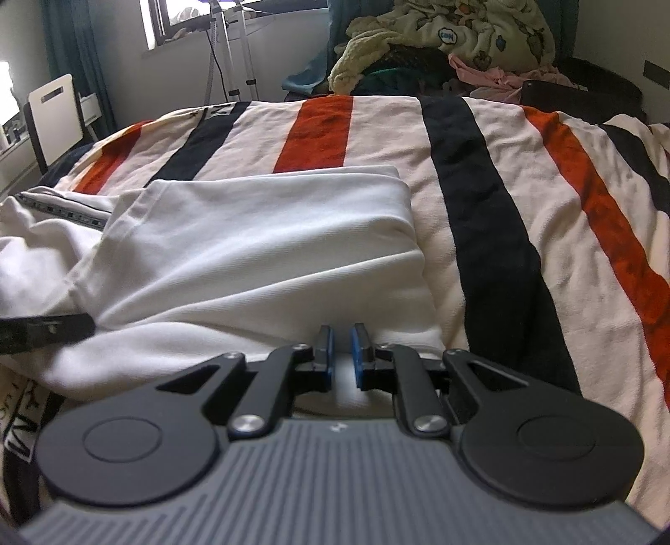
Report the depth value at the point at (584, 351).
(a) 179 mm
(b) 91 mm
(a) 179 mm
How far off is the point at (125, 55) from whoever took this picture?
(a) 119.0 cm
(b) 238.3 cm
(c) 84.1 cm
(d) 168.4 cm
(a) 119.0 cm
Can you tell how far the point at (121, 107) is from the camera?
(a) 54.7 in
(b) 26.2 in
(a) 54.7 in
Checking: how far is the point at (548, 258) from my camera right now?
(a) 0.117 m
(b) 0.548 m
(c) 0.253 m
(c) 0.253 m
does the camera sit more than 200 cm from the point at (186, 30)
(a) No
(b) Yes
(a) No
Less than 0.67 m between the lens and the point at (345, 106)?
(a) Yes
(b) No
(a) Yes
